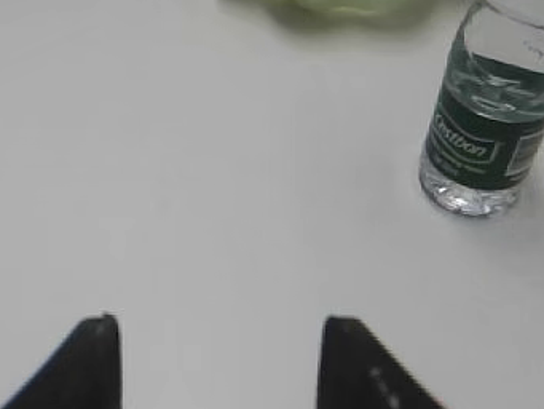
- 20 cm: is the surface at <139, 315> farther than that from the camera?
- yes
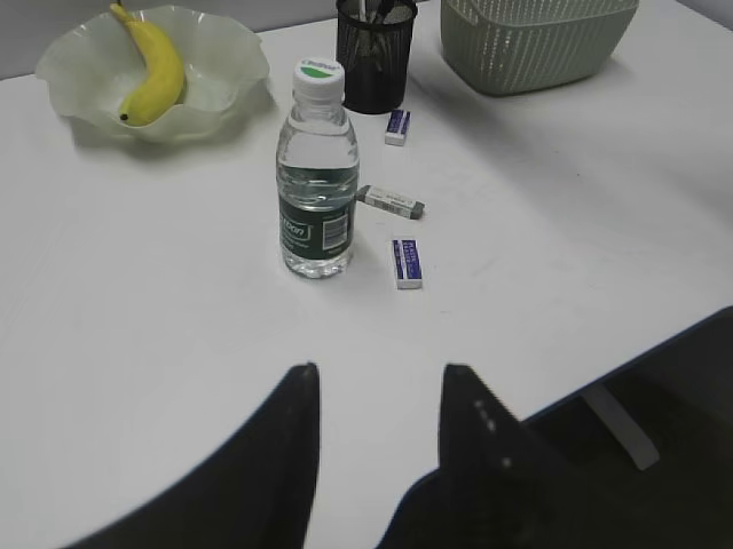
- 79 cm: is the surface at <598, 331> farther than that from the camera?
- no
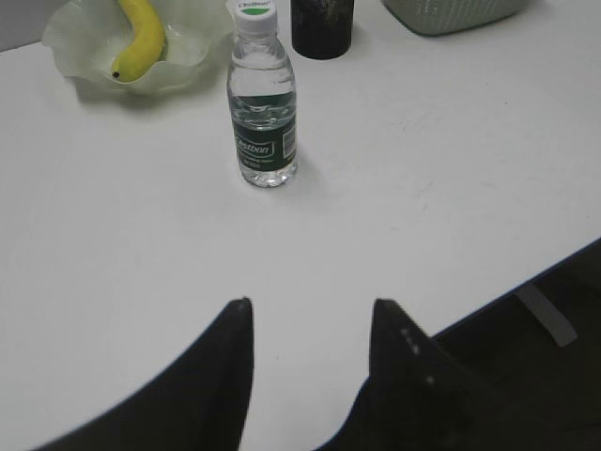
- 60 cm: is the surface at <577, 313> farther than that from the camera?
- yes
